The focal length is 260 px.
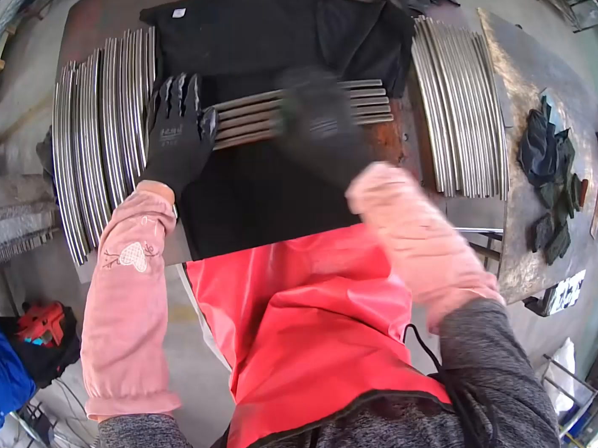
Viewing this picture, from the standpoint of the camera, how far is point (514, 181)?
16.09 inches

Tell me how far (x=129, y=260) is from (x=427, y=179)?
44.0 cm

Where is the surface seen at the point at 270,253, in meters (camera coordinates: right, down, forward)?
(-0.058, 0.059, 0.517)

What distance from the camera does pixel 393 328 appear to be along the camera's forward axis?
463 mm

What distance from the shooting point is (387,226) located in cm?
30.2

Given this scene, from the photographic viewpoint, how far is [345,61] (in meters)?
0.350

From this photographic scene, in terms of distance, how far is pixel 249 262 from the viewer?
48.0 cm

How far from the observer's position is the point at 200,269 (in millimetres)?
466

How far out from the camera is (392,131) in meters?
0.381

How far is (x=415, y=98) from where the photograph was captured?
0.375m

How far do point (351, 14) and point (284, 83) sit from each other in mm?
197

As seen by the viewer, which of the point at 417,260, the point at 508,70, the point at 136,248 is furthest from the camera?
the point at 508,70

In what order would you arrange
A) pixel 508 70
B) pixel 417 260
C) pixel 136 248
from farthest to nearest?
pixel 508 70
pixel 417 260
pixel 136 248

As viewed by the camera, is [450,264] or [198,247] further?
[198,247]

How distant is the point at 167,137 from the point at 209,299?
0.952 ft

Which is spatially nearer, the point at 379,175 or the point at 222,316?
the point at 379,175

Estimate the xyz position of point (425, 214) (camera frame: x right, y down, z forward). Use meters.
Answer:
(0.151, -0.012, 0.286)

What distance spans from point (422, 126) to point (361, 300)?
31.6cm

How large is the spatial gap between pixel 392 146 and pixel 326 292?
27.0 cm

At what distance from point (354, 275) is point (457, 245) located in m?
0.259

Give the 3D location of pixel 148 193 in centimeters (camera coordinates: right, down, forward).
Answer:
(-17.9, -3.6, 26.9)

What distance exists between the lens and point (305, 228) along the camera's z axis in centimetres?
36.8

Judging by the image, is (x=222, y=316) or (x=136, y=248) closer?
(x=136, y=248)
